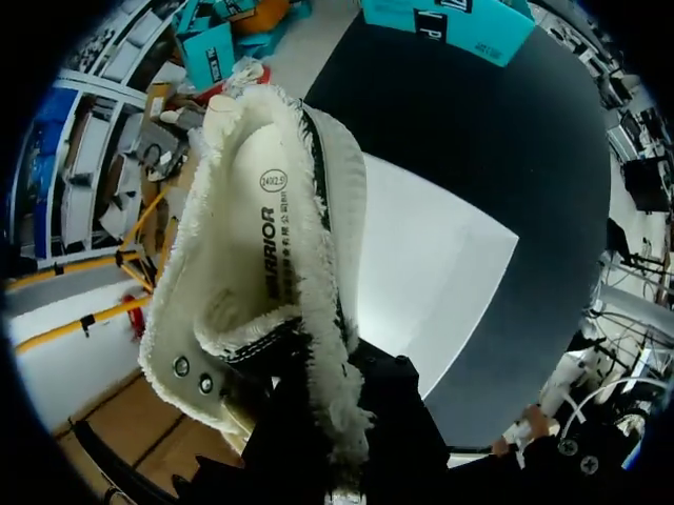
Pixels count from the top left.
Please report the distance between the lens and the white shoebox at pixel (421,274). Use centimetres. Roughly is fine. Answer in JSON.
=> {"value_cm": 17}
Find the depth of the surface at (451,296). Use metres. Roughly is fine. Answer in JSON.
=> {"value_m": 0.17}
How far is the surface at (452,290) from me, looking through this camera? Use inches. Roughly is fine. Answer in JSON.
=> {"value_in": 7}
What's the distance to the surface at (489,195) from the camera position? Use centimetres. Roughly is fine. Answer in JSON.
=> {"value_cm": 28}
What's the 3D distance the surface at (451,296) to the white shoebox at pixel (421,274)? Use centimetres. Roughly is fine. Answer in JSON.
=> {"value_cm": 3}
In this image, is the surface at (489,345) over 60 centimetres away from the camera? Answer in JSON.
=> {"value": false}
